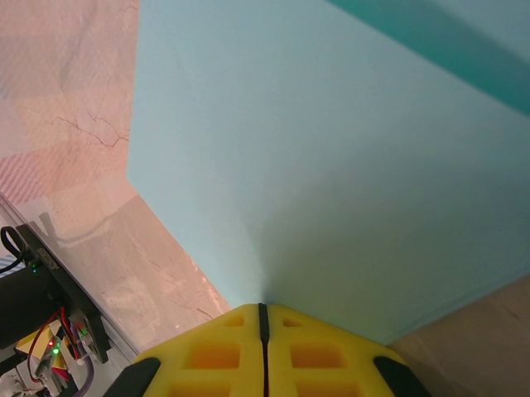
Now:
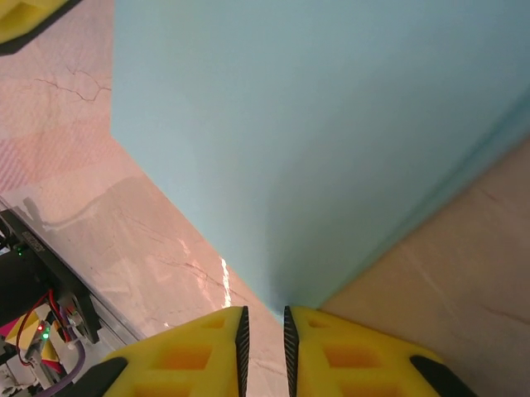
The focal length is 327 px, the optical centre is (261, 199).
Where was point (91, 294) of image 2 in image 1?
[101, 314]
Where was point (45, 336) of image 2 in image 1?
[55, 351]
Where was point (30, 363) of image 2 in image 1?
[40, 380]
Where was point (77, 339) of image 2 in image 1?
[86, 355]
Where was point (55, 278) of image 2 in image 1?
[66, 298]
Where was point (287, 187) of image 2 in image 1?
[299, 258]
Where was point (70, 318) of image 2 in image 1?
[80, 334]
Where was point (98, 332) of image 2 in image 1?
[108, 352]
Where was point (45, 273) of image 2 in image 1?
[57, 291]
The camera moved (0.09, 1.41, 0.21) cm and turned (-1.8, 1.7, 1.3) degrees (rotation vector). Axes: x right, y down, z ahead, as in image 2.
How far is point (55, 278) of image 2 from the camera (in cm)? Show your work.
In image 1: (66, 298)
Lens distortion: small
With the camera's turn undone = (66, 298) rotated by (1.8, -1.7, -1.3) degrees = (57, 293)
Shift in y = 293 − 278 = 15 px
Pixels from centre = 293 − 199 = 94 px
Depth = (focal length × move down − pixels from centre × move ahead) ÷ shift = (327 × 1.41 − 94 × 0.21) ÷ 15 = (461.07 − 19.74) ÷ 15 = 441.33 ÷ 15 = 29.4 cm
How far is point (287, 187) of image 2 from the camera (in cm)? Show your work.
In image 1: (299, 258)
Lens distortion: small
With the camera's turn undone = (299, 258) rotated by (1.8, -1.7, -1.3) degrees = (290, 247)
Shift in y = 247 − 187 = 60 px
Pixels from centre = 247 − 199 = 48 px
Depth = (focal length × move down − pixels from centre × move ahead) ÷ shift = (327 × 1.41 − 48 × 0.21) ÷ 60 = (461.07 − 10.08) ÷ 60 = 450.99 ÷ 60 = 7.5 cm
